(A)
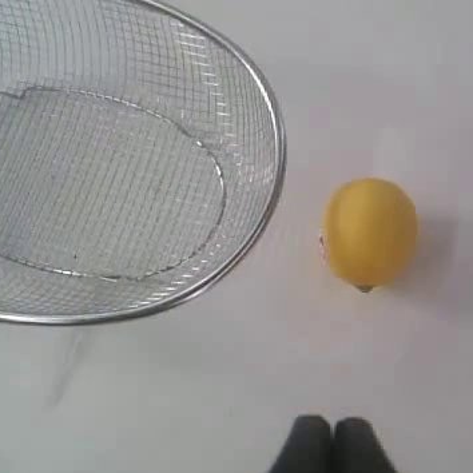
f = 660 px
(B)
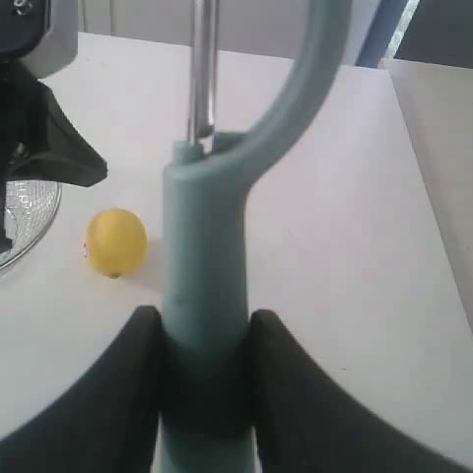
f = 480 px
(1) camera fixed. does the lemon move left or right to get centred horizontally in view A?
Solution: left
